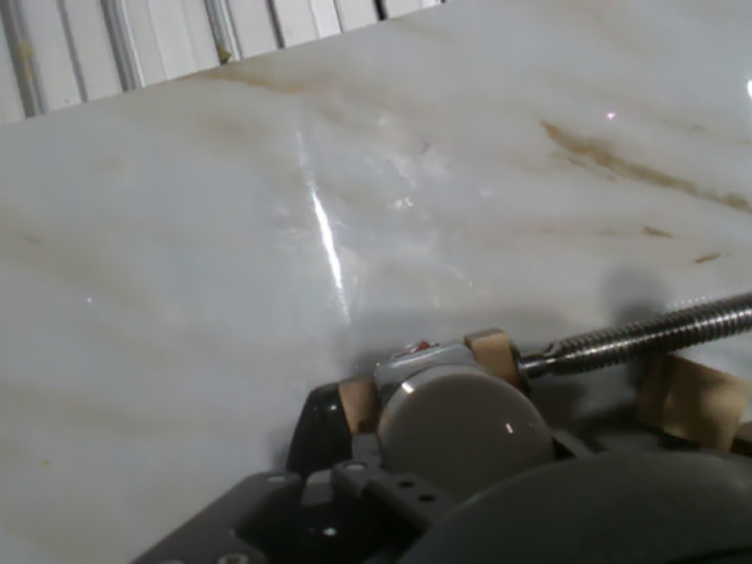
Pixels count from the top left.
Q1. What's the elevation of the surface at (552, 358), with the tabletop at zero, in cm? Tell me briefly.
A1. Its height is 2.0 cm.

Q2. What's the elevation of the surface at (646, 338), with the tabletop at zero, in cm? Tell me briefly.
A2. Its height is 1.8 cm.

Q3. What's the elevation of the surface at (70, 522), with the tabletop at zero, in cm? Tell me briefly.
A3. It's 0.0 cm up.

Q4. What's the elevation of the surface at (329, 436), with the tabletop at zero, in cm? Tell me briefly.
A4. It's 2.8 cm up.

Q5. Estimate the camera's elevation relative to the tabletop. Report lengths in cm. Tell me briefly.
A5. The camera is at 31.1 cm.

